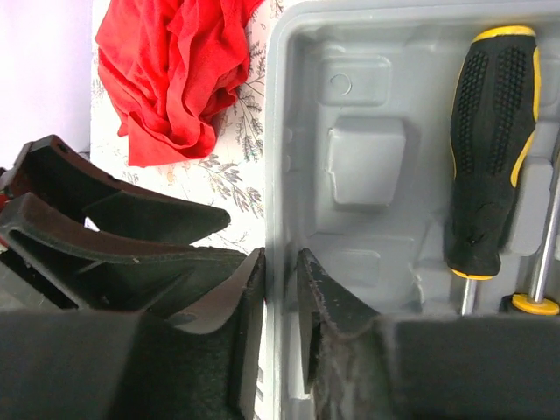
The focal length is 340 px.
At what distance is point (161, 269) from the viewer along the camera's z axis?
178mm

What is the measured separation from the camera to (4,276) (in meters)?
0.146

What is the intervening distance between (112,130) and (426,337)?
519mm

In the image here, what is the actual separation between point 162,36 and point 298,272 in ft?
0.818

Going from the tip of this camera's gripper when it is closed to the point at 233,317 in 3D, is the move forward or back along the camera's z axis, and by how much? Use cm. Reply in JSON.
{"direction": "back", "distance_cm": 7.2}

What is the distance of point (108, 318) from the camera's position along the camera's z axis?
3.5cm

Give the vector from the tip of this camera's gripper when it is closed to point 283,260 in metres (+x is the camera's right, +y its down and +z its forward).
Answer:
(0.001, 0.000, -0.014)

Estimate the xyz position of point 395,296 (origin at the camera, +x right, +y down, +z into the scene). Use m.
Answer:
(0.051, 0.037, 0.153)

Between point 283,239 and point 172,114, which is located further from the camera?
point 172,114

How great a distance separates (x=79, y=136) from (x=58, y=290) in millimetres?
506

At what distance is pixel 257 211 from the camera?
278 mm

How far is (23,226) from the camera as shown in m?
0.129

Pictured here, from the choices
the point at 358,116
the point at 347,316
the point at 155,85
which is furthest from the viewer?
the point at 155,85

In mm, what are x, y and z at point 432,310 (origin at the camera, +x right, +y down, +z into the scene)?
(66, 43, 151)

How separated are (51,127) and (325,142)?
57.2cm

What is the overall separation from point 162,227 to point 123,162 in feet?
0.896

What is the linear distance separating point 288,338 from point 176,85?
0.210 meters

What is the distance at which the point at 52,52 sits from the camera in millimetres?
497

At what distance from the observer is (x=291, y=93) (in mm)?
127

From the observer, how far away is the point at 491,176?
12.0 centimetres

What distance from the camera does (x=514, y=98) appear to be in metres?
0.112

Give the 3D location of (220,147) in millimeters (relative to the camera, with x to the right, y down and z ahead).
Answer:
(-55, -58, 301)

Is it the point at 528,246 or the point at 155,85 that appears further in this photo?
the point at 155,85

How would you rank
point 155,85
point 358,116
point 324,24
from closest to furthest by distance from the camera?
1. point 324,24
2. point 358,116
3. point 155,85

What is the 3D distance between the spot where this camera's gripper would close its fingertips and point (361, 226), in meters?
0.037

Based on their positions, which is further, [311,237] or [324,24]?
[311,237]

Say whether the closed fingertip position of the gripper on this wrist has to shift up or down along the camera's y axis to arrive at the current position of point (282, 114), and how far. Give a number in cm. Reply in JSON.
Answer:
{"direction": "up", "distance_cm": 5.4}
